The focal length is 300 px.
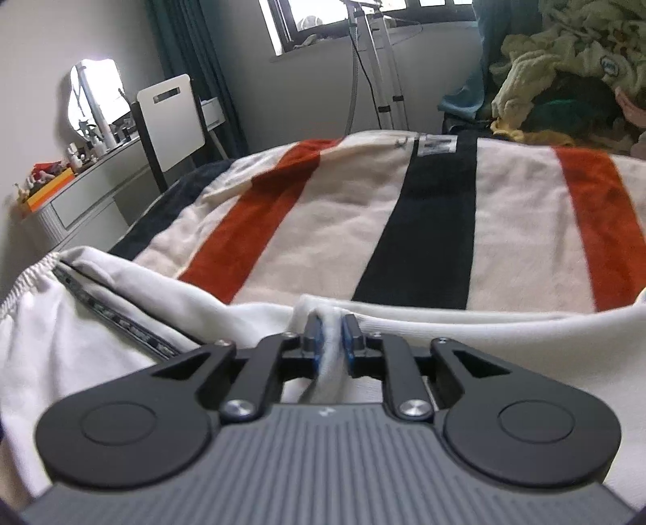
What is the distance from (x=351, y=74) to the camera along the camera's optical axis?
4.499 ft

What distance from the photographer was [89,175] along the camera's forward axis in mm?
870

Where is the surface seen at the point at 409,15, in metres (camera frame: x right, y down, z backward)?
(0.416, -1.216, -1.149)

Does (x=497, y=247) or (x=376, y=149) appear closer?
(x=497, y=247)

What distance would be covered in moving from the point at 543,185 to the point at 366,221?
0.225 metres

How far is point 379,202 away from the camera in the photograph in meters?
0.347

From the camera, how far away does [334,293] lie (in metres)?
0.251

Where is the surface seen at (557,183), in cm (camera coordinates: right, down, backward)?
(27.8, -8.3, -27.9)

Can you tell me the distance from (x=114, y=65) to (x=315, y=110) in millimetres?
1295

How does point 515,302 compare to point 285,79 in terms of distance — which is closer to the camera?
point 515,302

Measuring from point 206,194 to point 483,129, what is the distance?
0.955 m

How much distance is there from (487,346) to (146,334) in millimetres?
237

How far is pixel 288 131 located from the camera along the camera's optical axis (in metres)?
1.671

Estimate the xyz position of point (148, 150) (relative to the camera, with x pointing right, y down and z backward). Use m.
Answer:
(-0.709, -0.398, -0.984)

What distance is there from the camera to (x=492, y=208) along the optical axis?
29.1cm

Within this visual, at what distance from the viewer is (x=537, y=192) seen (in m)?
0.284

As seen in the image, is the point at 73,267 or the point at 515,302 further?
the point at 73,267

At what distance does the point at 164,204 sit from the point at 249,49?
4.877 feet

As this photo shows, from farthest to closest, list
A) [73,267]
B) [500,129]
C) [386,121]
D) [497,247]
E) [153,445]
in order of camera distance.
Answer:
[386,121]
[500,129]
[73,267]
[497,247]
[153,445]

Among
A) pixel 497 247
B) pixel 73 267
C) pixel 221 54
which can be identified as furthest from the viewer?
pixel 221 54

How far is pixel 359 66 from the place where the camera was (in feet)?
4.049

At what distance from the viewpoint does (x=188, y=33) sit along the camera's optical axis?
4.400 ft

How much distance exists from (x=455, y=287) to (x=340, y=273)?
0.102 m
